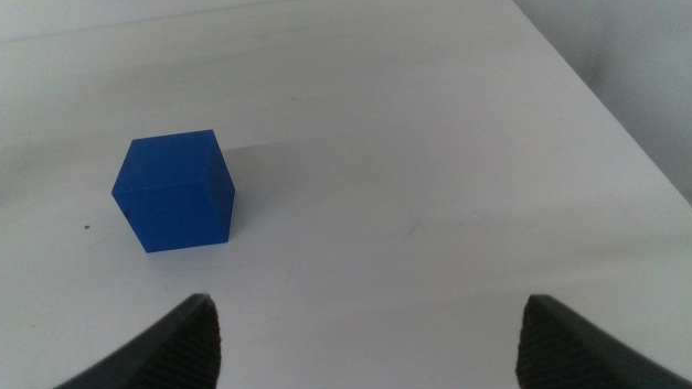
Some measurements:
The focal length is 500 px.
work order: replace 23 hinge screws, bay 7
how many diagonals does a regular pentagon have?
a regular pentagon has five diagonals.
What's the depth to the spot at pixel (507,182)?
Around 32.6 cm.
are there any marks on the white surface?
yes, it has a few small dark specks and scratches on it.
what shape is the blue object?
a cube
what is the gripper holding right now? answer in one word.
nothing
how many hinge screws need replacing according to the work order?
23 hinge screws
